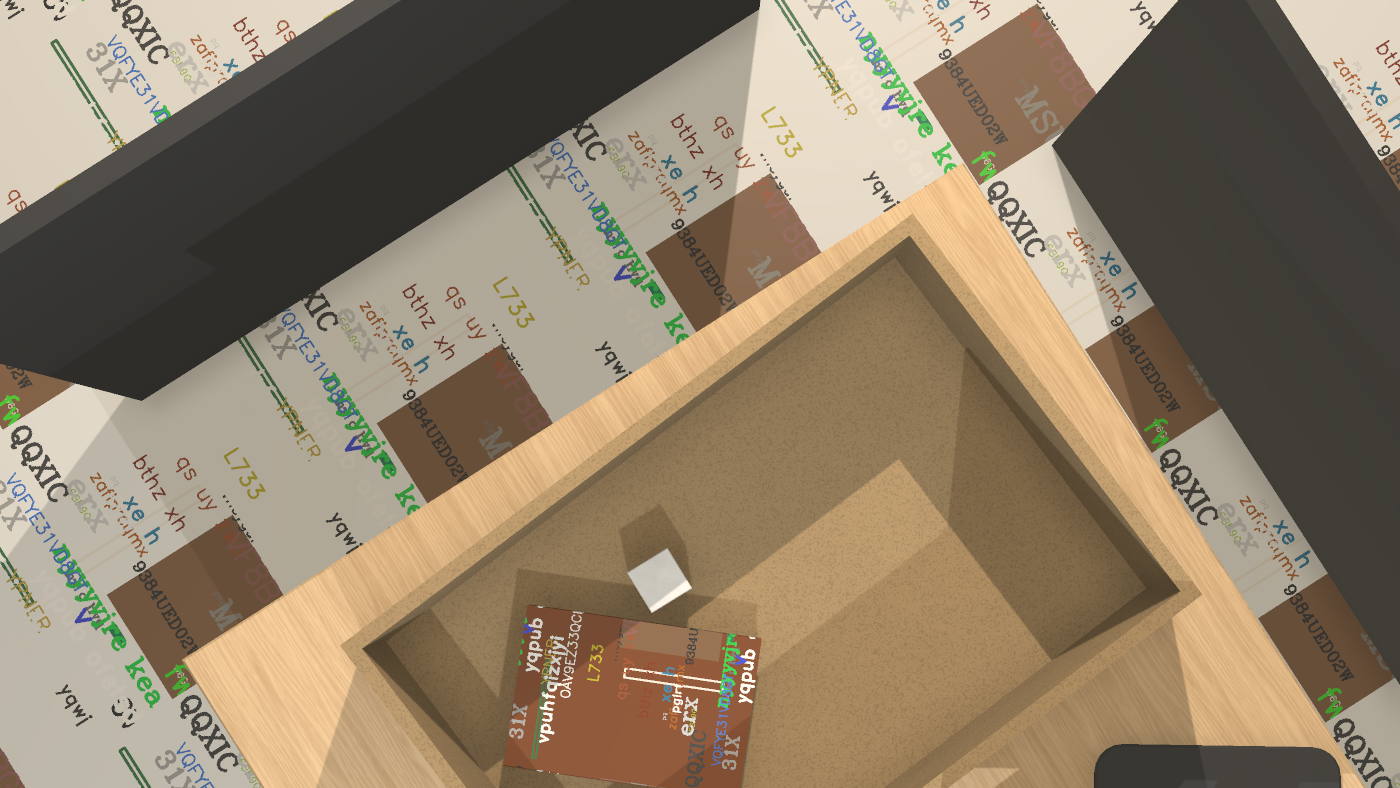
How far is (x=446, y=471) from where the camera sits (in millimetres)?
3968

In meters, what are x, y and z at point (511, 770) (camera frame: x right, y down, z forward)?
(-0.169, 0.337, 3.050)

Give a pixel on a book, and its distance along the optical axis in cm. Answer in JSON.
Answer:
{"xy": [631, 700], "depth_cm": 301.8}

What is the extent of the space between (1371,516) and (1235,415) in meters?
0.424

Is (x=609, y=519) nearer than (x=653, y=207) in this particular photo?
Yes

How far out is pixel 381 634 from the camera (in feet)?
9.343

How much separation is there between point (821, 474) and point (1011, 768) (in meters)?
0.314

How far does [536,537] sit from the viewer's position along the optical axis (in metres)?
3.060

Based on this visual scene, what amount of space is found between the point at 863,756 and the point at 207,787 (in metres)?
1.159

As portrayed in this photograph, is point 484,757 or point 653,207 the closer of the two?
point 484,757

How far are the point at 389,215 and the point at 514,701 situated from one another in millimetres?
902

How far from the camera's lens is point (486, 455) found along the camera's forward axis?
3969 mm

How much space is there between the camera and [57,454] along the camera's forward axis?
3969mm

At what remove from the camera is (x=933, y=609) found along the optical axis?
10.030ft

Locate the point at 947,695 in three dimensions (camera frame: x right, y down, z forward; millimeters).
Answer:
(222, 270, 3054)

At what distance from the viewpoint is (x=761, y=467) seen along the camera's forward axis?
306.3 centimetres

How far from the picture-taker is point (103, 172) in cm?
270.0

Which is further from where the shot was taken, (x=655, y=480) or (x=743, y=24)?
(x=743, y=24)
